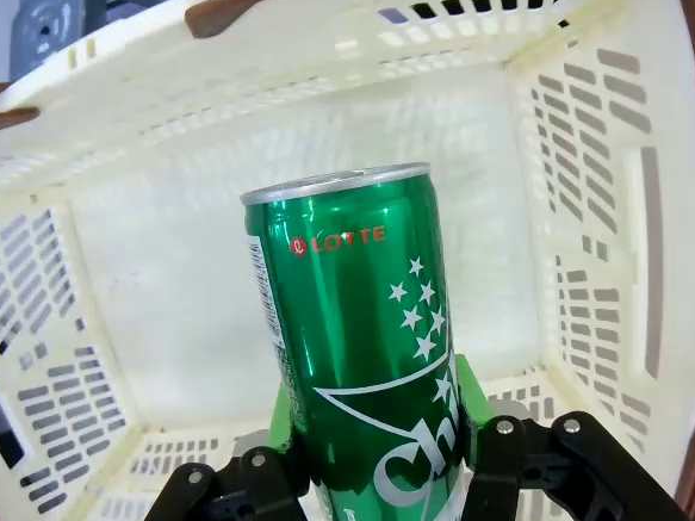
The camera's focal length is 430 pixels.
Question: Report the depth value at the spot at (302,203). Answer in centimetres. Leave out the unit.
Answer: 9.6

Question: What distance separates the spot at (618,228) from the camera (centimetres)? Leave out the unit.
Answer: 17.3

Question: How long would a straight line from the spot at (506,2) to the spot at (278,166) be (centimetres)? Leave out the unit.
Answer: 19.6

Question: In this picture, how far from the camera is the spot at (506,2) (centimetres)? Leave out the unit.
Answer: 13.0

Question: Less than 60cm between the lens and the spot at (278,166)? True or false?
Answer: True

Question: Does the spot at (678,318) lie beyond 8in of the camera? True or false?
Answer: False

